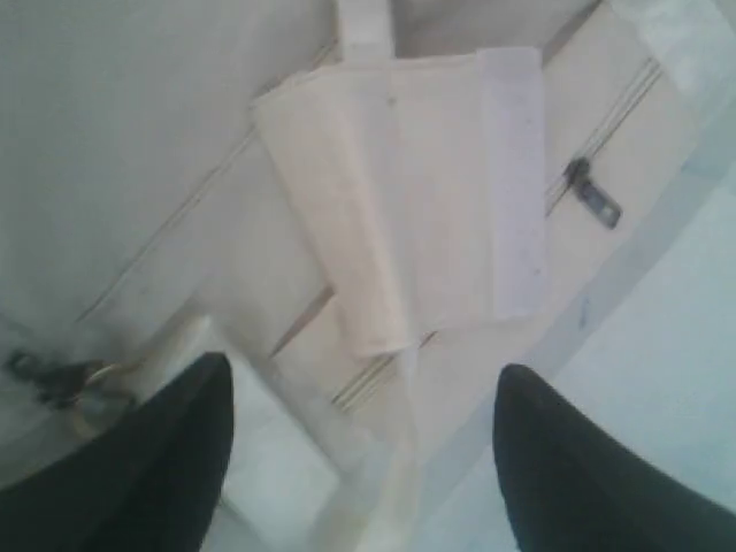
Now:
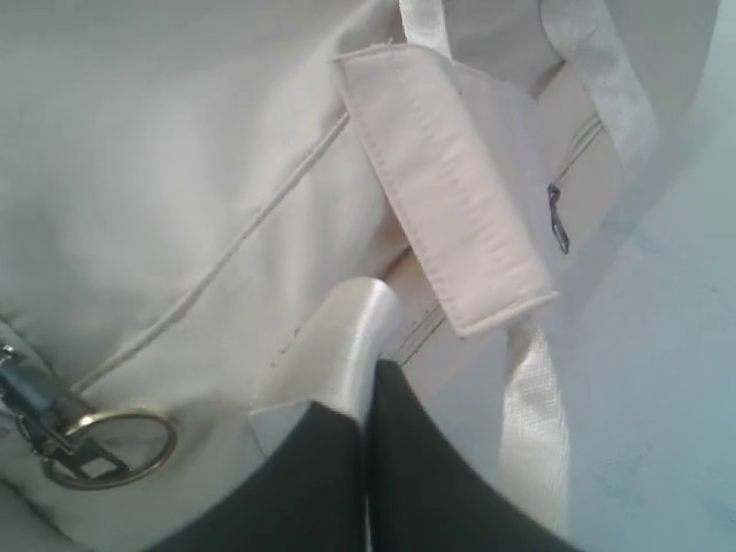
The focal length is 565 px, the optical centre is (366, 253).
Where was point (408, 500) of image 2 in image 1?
on the gripper
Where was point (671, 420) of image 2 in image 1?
out of view
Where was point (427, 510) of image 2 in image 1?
on the gripper
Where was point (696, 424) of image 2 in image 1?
out of view
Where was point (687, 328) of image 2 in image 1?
out of view
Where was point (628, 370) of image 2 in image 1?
[715, 340]
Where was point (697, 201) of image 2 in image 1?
out of view
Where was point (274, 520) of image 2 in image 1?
on the gripper
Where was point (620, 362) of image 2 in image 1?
[705, 331]
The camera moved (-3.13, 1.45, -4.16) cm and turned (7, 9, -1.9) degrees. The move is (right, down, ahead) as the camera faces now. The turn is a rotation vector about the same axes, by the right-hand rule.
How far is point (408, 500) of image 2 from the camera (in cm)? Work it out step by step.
In image 1: it moves with the camera, so can't triangulate
Depth by eye ≈ 7.0 cm
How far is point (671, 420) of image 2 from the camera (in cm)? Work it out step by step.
In image 1: out of view, so can't triangulate
Depth by eye ≈ 34.5 cm
